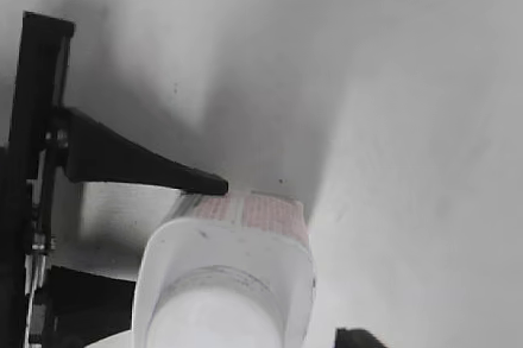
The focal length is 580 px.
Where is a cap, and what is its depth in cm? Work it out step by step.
Location: (215, 336)
Edges: (146, 339), (283, 339)
Size in pixels = 283 - 146 = 137 px
Actual size ≈ 3.8 cm
Depth = focal length * actual size / size in pixels = 580 * 3.8 / 137 = 16.1 cm
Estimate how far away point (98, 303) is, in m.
0.242
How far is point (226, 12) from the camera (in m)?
0.252
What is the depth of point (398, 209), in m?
0.267
